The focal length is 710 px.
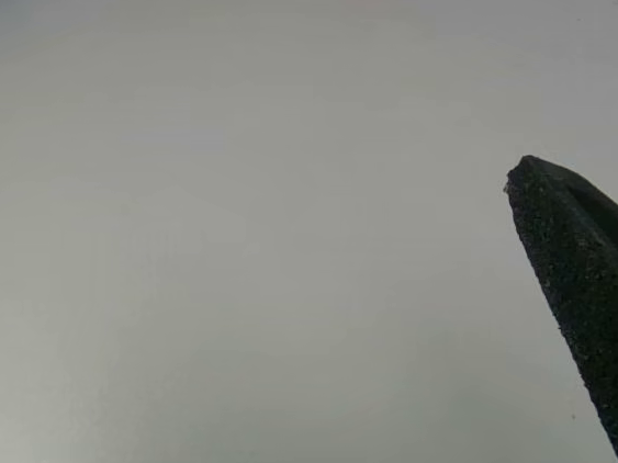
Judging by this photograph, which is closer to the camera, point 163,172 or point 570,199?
point 570,199

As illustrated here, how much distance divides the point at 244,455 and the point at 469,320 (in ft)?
0.337

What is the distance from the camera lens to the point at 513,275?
11.94 inches

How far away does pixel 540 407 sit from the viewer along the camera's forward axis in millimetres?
260

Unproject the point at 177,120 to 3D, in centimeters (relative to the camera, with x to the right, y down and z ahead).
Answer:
(-7.0, -5.9, 36.7)

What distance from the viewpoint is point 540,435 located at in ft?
0.828

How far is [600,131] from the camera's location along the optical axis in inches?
14.93

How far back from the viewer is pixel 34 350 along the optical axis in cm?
25.6

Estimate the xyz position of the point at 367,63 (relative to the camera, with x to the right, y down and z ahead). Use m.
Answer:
(0.032, -0.098, 0.419)

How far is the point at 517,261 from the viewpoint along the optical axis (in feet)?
1.014

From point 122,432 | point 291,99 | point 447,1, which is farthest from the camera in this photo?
point 447,1

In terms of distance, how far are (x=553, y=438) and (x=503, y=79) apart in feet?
0.725

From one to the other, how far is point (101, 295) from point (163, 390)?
0.170 feet

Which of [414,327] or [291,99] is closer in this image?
[414,327]

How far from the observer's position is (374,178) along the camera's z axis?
0.342m

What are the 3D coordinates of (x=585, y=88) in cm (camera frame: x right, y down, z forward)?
(14.6, -7.8, 40.8)

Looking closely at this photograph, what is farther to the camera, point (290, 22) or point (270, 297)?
point (290, 22)

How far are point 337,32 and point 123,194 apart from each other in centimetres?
19.3

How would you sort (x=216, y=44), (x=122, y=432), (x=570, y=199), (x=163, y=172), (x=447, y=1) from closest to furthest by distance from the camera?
(x=570, y=199) → (x=122, y=432) → (x=163, y=172) → (x=216, y=44) → (x=447, y=1)

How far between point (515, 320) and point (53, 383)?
17.4 cm

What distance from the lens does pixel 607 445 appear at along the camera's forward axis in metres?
0.252

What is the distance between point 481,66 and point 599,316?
33.7cm

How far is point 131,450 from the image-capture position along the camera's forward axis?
0.233 metres
